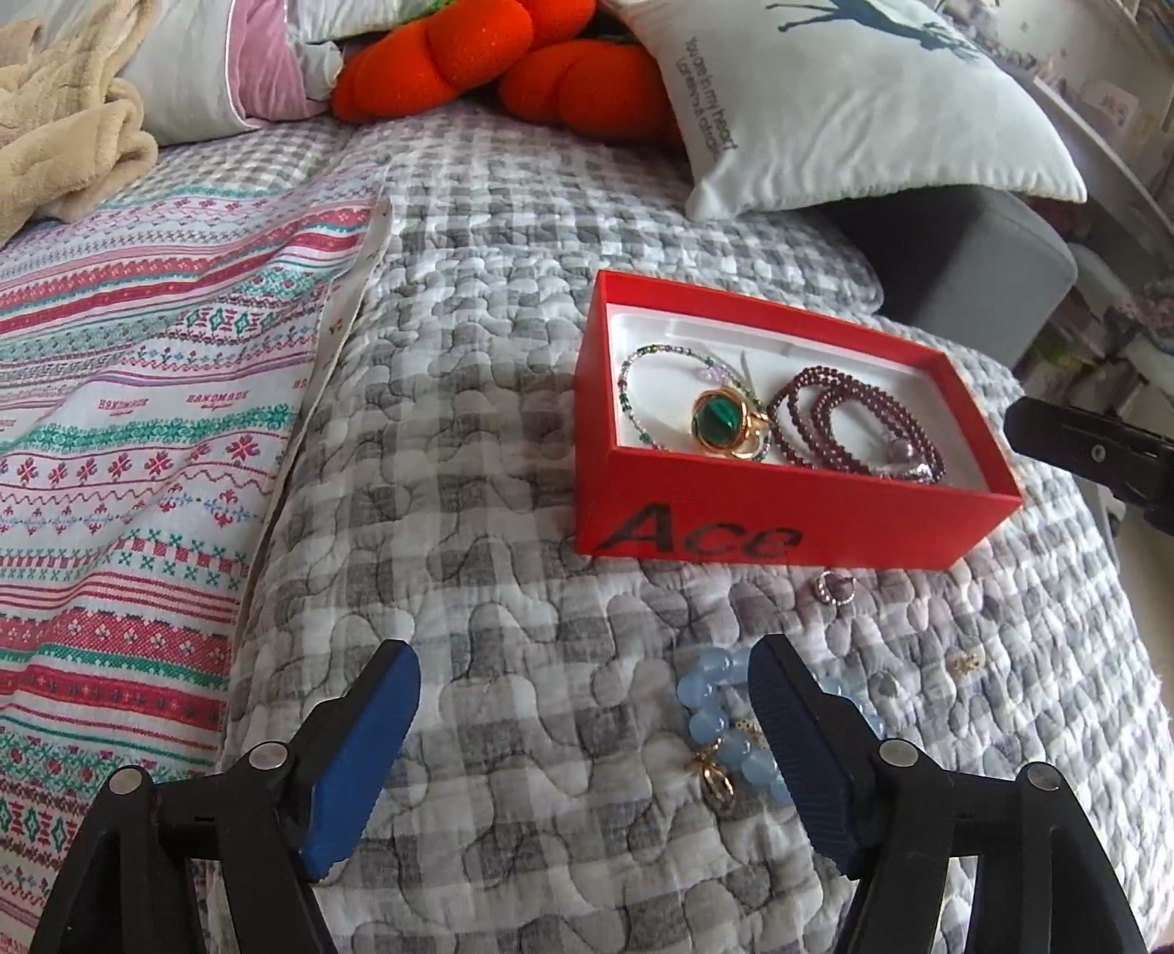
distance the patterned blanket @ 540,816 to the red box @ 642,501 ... 10 cm
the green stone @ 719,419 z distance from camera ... 17 cm
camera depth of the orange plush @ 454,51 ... 43 cm
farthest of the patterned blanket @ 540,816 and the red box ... the red box
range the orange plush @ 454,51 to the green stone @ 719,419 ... 56 cm
